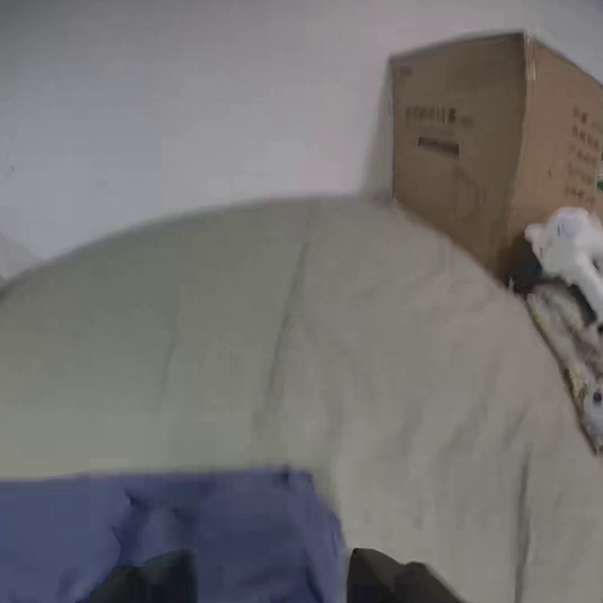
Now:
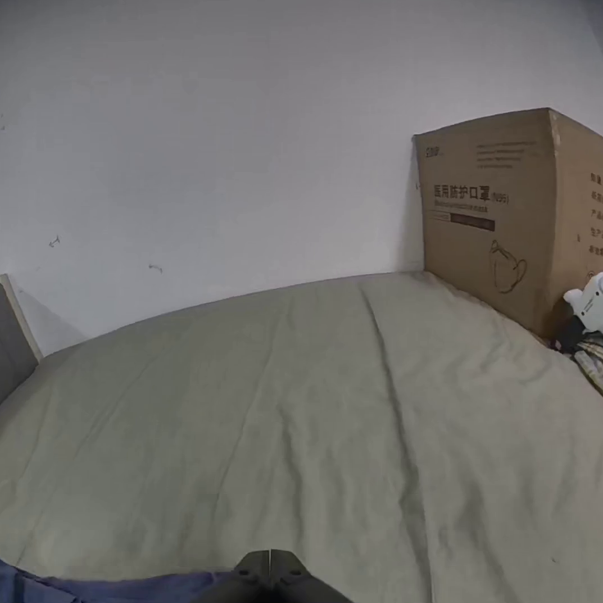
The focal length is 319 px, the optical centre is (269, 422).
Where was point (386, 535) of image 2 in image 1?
[226, 451]
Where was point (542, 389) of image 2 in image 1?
[471, 322]
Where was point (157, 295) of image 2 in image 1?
[109, 215]
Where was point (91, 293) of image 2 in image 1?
[46, 217]
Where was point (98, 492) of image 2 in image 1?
[15, 406]
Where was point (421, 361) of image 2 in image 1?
[337, 280]
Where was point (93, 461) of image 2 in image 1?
[17, 379]
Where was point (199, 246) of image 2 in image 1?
[150, 165]
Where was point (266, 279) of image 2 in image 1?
[219, 196]
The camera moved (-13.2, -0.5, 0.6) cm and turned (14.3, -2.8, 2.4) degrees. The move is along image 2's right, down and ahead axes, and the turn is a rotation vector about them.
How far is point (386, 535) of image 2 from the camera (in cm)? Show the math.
Match in image 1: (226, 451)
Lens distortion: too large to triangulate
Estimated depth ≈ 27.3 cm
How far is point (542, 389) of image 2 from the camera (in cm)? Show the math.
Match in image 1: (471, 322)
Lens distortion: too large to triangulate
Estimated depth ≈ 38.1 cm
